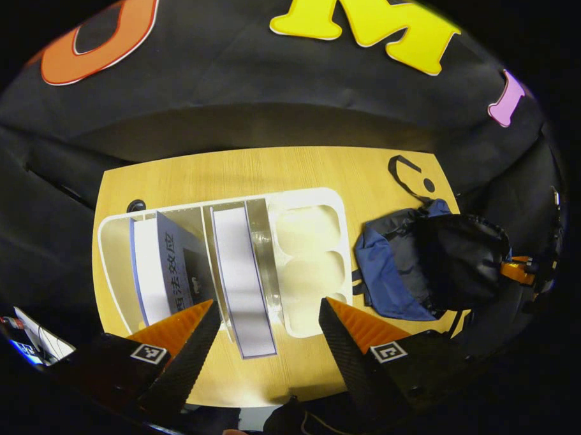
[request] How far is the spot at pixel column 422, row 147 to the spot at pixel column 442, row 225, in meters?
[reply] about 0.374 m
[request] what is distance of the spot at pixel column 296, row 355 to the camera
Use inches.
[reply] about 13.6 in
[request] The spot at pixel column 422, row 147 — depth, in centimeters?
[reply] about 57.6 cm
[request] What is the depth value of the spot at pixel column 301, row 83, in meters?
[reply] about 0.312 m
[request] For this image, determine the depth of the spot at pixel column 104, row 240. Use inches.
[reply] about 8.2 in
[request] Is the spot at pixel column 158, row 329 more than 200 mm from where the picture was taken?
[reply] no
